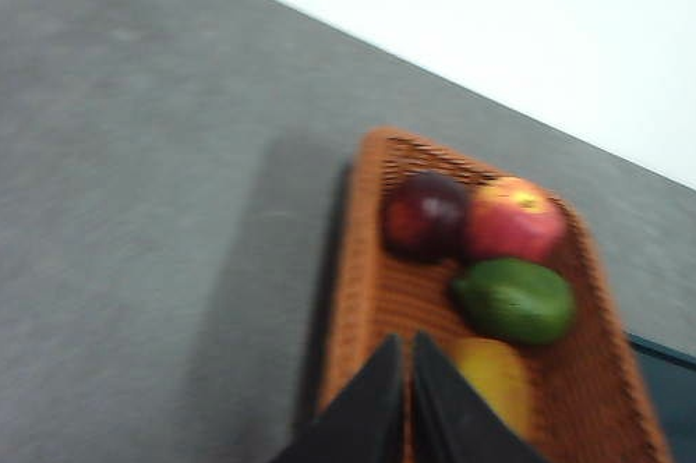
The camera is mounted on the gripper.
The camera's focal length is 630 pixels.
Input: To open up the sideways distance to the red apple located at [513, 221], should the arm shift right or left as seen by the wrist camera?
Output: left
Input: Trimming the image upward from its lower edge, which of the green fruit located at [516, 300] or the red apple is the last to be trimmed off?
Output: the red apple
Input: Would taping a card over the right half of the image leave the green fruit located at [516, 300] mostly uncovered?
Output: no
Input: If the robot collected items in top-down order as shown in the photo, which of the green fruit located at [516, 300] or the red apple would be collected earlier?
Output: the red apple
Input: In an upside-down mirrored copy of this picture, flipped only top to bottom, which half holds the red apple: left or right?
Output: right
